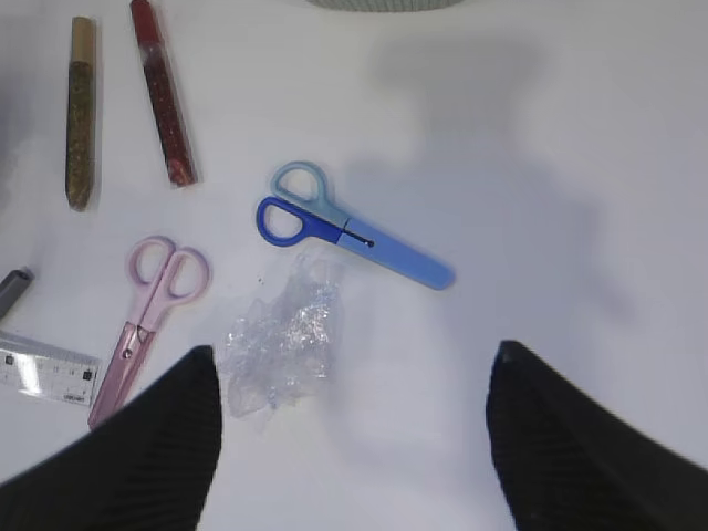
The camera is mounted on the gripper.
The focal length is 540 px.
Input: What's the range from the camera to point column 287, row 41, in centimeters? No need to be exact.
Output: Around 34 cm.
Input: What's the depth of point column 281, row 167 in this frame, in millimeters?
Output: Its depth is about 331 mm.
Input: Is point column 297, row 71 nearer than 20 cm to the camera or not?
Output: No.
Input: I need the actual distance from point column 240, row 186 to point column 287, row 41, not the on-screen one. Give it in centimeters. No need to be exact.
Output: Best guess: 10 cm.
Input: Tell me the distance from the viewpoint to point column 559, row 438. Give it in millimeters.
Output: 85 mm, roughly.
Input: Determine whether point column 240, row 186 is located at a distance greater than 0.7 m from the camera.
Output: No.
